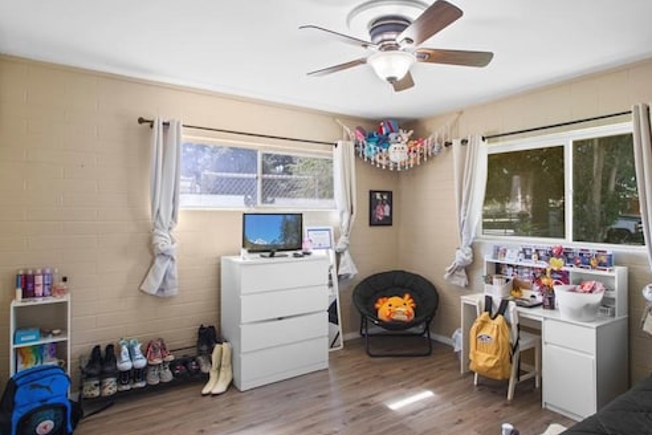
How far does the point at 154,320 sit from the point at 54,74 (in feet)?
6.79

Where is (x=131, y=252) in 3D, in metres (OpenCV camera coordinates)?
(-1.60, 0.29, 3.57)

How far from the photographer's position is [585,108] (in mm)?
3218

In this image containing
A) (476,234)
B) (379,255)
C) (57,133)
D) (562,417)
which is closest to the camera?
(562,417)

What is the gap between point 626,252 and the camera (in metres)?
2.98

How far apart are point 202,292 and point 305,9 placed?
263 centimetres

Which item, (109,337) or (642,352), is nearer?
(642,352)

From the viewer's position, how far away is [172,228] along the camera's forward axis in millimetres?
3636

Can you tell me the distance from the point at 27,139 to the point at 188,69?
126 cm

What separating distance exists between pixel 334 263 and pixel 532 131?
93.4 inches

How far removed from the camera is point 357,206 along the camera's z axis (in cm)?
481

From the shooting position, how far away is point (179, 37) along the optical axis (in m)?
2.73

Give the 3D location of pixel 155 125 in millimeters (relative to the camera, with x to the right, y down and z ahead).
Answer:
(-1389, -760, 3518)

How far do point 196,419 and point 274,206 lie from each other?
2.08 m

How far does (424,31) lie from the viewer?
193 cm

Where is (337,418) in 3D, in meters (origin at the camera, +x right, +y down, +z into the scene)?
(0.09, 1.43, 2.92)

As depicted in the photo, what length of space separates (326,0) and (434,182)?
2.85m

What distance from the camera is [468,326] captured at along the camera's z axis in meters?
3.67

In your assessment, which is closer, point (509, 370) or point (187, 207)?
point (509, 370)

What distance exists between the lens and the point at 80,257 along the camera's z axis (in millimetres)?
3371

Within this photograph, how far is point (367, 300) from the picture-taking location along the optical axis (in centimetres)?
449

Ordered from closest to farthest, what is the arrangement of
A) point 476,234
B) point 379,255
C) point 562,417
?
point 562,417 → point 476,234 → point 379,255

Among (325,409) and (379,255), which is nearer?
(325,409)
